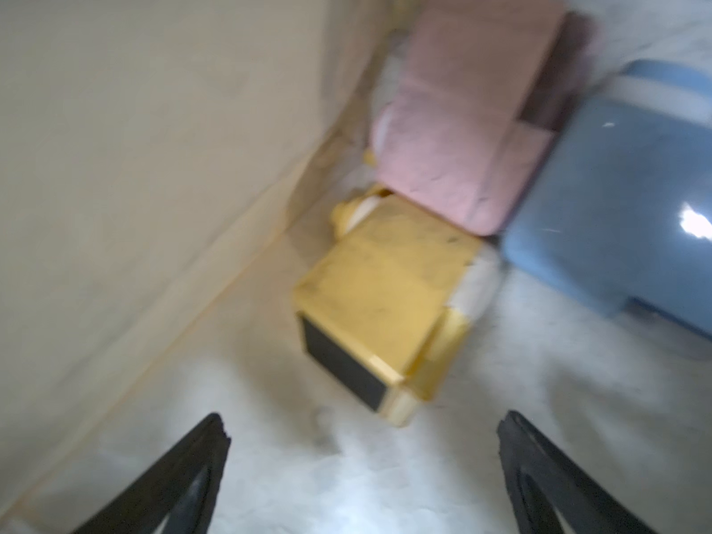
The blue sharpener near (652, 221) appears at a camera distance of 104 mm.
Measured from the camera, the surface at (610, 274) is 115 mm away.
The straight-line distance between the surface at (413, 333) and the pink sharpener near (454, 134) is 84 mm.
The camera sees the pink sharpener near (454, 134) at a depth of 133 mm.
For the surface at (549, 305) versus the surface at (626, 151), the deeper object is the surface at (549, 305).
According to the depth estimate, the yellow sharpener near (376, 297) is 130 mm from the camera.
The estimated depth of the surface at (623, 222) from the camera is 109 mm.
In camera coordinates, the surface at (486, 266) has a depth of 141 mm.
